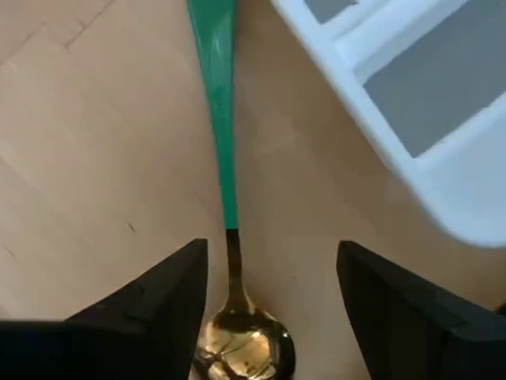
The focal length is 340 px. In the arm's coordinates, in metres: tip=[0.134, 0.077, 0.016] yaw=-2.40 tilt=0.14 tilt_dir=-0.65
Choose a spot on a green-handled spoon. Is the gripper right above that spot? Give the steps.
Green-handled spoon: at (217, 116)
Going straight down, the gripper lands at: (271, 229)
Gap right in the picture: about -0.020 m
Gap up in the picture: about 0.042 m
Picture right, in the arm's axes = (cos(yaw), sin(yaw)) = (cos(-2.40), sin(-2.40)) = (-0.737, -0.675)
Picture up, in the arm's axes = (-sin(yaw), cos(yaw)) = (0.675, -0.737)
Move = gap right * picture right + gap up * picture up = -0.020 * (-0.737, -0.675) + 0.042 * (0.675, -0.737) = (0.043, -0.017) m
Target = tip + move = (0.134, 0.077) + (0.043, -0.017) = (0.177, 0.060) m
Length of the move = sqrt(0.043^2 + (-0.017)^2) = 0.046 m
Lined up (within 0.02 m)? 0.046 >= 0.02, so no
